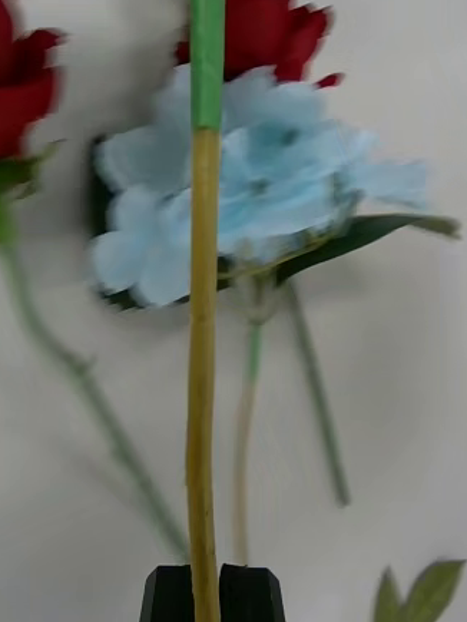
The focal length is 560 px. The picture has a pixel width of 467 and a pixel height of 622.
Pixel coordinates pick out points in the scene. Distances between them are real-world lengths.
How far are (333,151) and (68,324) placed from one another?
140 mm

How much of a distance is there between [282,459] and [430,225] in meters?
0.158

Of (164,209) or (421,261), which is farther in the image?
(421,261)

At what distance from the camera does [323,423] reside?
0.361m

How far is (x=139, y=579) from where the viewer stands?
0.273 meters

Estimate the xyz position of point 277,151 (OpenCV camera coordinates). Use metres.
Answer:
(0.018, -0.066, 0.232)

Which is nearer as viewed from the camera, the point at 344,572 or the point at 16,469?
the point at 16,469

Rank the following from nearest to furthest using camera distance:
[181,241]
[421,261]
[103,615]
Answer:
[181,241] → [103,615] → [421,261]

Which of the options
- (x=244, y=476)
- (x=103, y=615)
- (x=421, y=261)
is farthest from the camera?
(x=421, y=261)

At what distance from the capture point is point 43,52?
190 millimetres

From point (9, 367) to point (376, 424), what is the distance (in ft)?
0.842

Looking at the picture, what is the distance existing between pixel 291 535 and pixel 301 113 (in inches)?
9.46

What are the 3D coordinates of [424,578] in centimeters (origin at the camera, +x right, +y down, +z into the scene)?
(14.2, 19.9, 42.3)

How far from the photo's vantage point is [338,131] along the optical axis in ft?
0.797

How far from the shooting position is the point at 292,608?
33.7cm

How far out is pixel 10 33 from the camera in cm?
18.8

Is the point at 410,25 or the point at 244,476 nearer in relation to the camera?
the point at 244,476

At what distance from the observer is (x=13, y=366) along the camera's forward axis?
0.784 feet

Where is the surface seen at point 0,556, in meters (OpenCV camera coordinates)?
(-0.098, 0.103, 0.232)

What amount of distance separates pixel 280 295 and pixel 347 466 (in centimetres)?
12.6

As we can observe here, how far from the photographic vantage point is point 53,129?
0.835 ft

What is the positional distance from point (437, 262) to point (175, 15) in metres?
0.277

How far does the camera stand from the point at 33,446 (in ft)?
0.798
